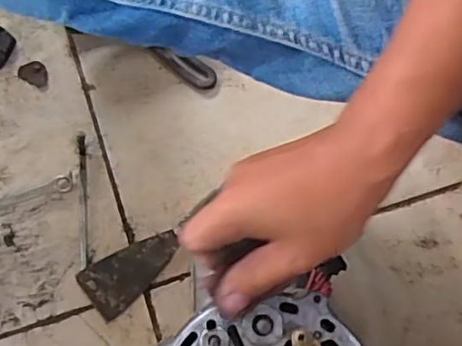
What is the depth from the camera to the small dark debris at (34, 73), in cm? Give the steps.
Edges: (17, 75), (48, 75)
Physical size across the view: about 3.5 cm
Size in the image = 48 - 17 = 31 px
Focal length: about 590 px
Depth = focal length * physical size / size in the image = 590 * 3.5 / 31 = 66.6 cm
